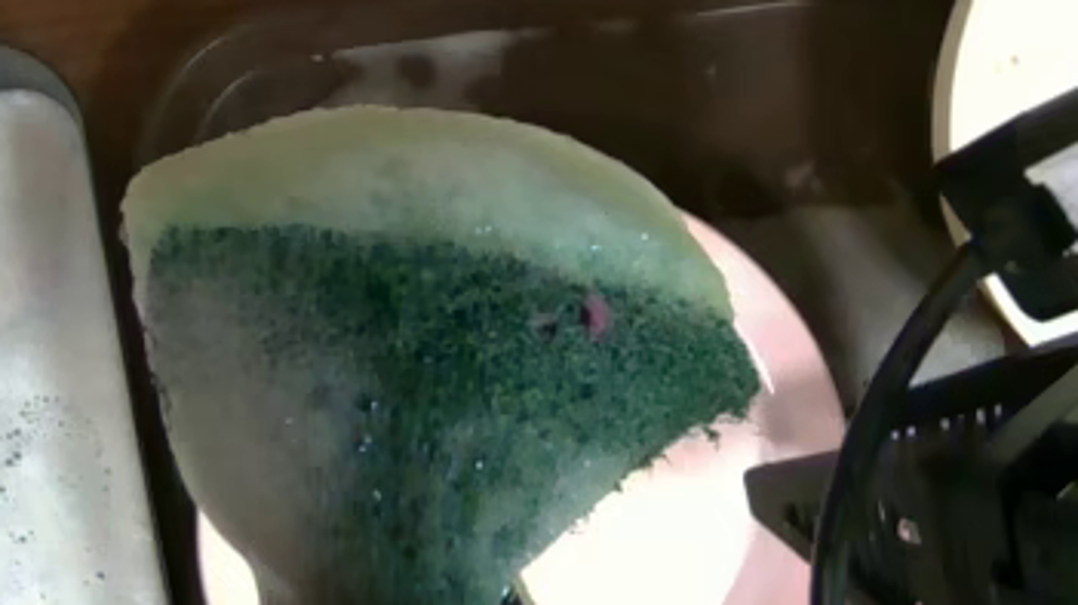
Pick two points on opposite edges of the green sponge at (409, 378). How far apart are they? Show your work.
Real span ≈ 4.7 cm
Endpoints: (210, 512), (668, 207)
Span in pixels = √((668 - 210)² + (512 - 207)²) = 550 px
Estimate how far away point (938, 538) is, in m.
0.217
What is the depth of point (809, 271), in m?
0.308
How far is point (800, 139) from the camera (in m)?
0.308
